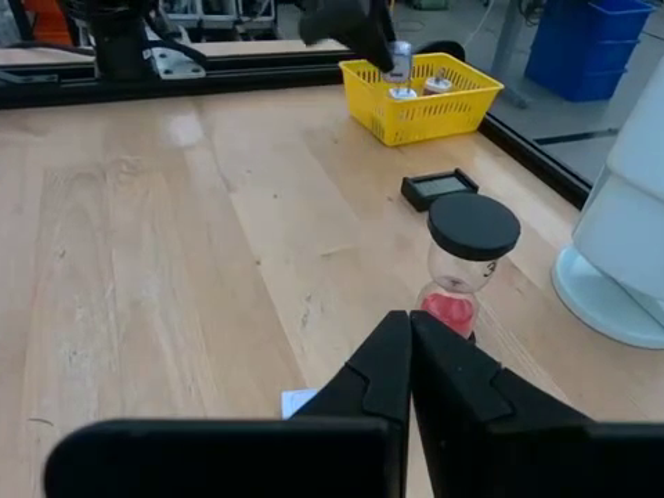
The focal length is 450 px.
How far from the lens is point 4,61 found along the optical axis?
0.560 metres

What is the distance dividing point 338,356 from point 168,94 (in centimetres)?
40.6

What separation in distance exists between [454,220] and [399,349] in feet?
0.504

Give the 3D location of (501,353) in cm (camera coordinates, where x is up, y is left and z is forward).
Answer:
(-6.7, -11.0, 28.3)

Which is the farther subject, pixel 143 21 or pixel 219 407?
pixel 143 21

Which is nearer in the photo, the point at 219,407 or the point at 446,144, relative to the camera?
the point at 219,407

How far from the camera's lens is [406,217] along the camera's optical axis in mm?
386

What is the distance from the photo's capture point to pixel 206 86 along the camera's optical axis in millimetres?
546

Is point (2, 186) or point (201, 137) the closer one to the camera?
point (2, 186)

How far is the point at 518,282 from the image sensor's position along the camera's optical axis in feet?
1.093

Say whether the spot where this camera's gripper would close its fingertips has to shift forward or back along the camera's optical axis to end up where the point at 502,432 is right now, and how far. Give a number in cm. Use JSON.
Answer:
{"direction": "back", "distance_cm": 5.7}

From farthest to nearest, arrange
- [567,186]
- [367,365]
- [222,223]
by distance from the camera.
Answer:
1. [567,186]
2. [222,223]
3. [367,365]

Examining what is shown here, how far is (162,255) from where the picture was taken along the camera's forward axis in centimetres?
33.3

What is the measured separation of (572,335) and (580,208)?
165mm

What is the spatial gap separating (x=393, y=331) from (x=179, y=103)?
1.666 ft

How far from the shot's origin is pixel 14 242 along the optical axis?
13.15 inches

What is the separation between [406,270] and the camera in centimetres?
33.6

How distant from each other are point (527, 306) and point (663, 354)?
0.093 metres

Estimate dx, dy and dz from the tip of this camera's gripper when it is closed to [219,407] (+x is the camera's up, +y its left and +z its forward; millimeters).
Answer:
(-67, 78, 138)

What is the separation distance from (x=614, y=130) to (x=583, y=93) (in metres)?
0.367

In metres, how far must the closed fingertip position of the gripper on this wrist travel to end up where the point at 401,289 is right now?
0.215

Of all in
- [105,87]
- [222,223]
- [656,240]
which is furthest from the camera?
[105,87]

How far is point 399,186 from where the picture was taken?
0.424 meters

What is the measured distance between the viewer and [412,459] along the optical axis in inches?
8.99

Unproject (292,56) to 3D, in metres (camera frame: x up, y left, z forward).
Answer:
(0.262, 0.052, 0.614)

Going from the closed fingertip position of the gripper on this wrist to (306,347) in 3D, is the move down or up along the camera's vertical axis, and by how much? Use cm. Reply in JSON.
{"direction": "down", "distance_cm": 4.2}

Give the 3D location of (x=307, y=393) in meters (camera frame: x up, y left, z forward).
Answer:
(-0.077, 0.012, 0.239)
